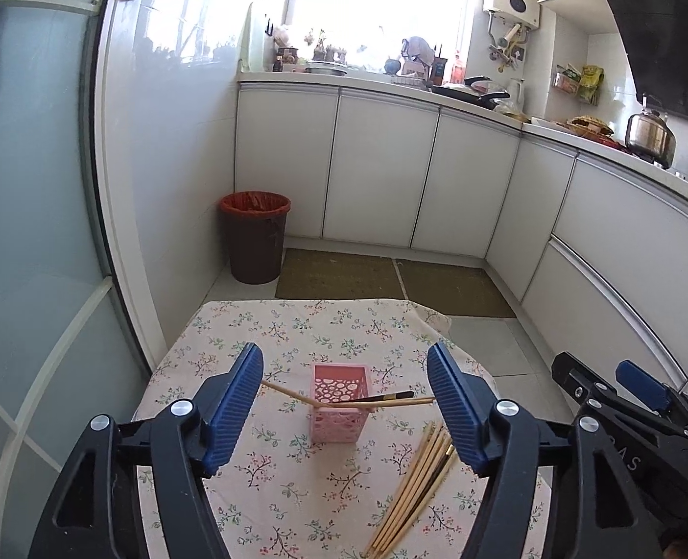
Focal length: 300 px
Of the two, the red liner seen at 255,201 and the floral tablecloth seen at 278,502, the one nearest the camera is the floral tablecloth.
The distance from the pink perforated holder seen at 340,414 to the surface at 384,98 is 107.7 cm.
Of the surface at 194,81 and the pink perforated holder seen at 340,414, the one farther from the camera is the surface at 194,81.
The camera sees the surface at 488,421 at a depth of 8.2 cm.
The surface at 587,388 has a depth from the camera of 10.9 cm.
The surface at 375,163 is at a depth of 113.5 cm.
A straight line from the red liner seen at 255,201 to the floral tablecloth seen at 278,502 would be 106.0 cm long.
